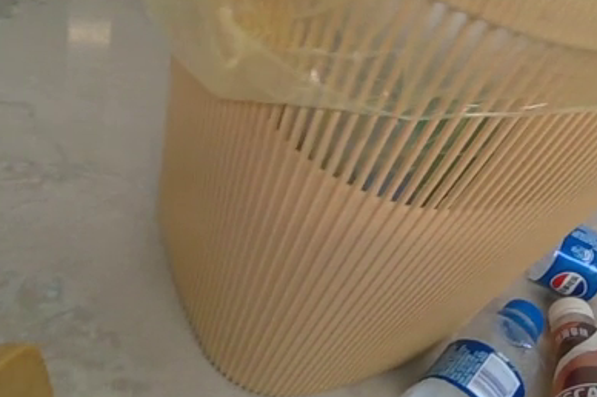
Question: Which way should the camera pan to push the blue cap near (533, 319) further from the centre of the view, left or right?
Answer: left

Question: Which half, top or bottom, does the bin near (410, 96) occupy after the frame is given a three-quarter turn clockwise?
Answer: top

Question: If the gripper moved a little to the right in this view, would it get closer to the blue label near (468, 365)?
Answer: yes

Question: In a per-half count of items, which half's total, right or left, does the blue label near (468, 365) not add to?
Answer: left

